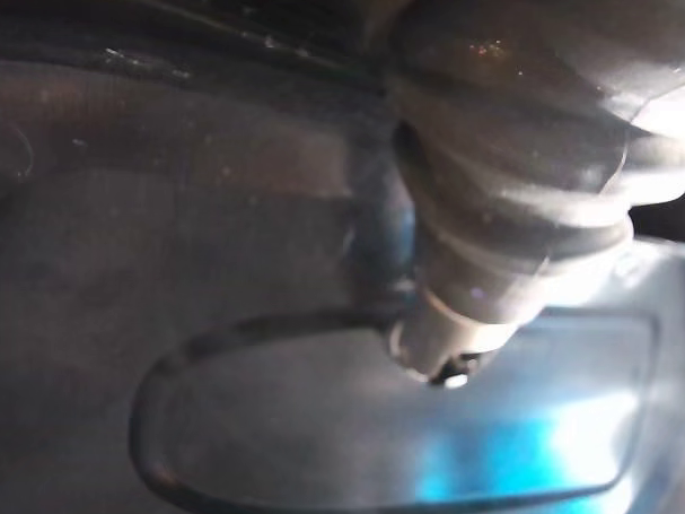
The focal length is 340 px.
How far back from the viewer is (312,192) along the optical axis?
0.089 m

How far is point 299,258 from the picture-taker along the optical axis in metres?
0.096

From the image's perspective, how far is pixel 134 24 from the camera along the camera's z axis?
0.213 ft

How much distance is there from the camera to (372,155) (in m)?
0.088

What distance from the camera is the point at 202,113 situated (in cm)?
7.5

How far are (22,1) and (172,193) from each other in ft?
0.129

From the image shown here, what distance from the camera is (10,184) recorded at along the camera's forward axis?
0.223 feet

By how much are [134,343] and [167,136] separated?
0.051 metres

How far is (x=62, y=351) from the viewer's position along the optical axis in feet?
0.257

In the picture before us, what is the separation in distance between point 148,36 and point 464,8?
5.9cm

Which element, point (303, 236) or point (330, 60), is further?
point (303, 236)

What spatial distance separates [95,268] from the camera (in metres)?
0.077

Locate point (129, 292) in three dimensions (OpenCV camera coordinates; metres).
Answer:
(-0.050, 0.008, 0.082)

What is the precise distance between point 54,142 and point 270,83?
44mm

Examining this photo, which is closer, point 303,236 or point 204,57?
point 204,57

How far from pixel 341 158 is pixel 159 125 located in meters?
0.040

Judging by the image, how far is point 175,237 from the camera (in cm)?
8.3

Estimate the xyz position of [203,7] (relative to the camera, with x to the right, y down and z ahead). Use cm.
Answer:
(-2.5, -4.6, 6.4)

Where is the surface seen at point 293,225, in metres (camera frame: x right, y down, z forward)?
(-0.013, -0.008, 0.092)

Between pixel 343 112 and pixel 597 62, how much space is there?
0.055 metres
